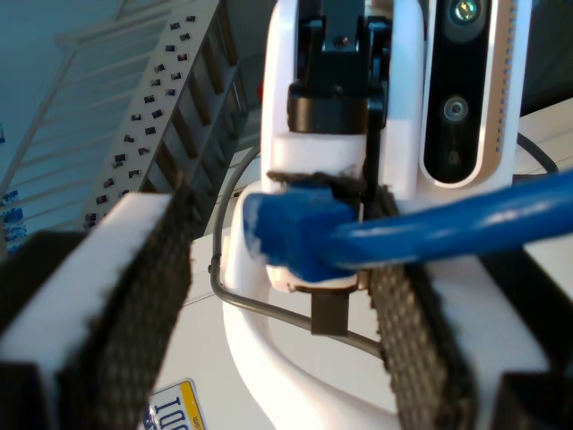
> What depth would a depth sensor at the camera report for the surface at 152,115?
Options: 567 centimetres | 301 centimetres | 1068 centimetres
301 centimetres
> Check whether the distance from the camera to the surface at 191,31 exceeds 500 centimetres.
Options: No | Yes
No
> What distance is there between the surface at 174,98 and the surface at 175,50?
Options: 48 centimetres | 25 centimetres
25 centimetres
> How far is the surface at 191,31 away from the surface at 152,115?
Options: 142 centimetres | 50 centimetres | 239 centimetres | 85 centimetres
50 centimetres
